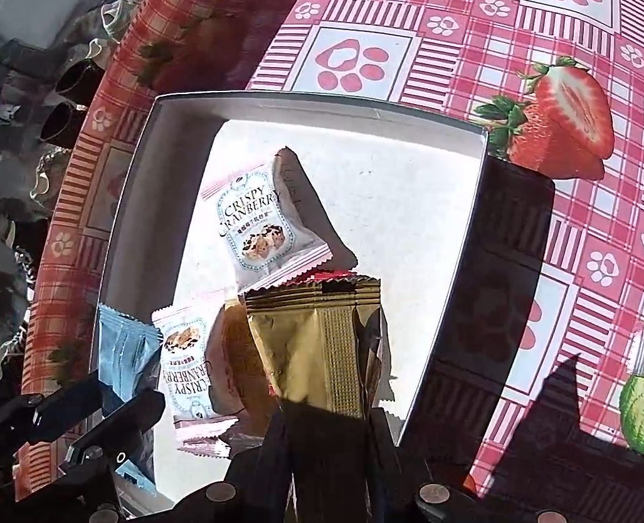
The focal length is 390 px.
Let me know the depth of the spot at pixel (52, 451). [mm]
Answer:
248 mm
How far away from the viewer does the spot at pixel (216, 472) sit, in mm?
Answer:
227 mm
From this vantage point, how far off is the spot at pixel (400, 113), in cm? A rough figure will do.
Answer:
18 cm
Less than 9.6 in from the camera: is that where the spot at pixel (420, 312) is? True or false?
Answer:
true
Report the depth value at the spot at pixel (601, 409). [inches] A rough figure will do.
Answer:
6 in
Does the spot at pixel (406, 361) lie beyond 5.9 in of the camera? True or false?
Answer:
true
